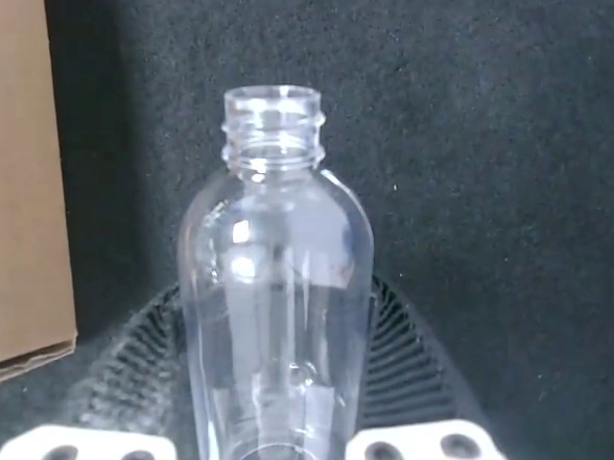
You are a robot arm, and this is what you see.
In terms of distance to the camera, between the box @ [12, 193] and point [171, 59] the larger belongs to point [171, 59].
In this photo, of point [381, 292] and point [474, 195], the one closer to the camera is point [381, 292].
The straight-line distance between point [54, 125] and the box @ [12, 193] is 4 centimeters.
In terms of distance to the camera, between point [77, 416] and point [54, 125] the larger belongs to point [54, 125].
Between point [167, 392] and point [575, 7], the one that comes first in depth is point [167, 392].
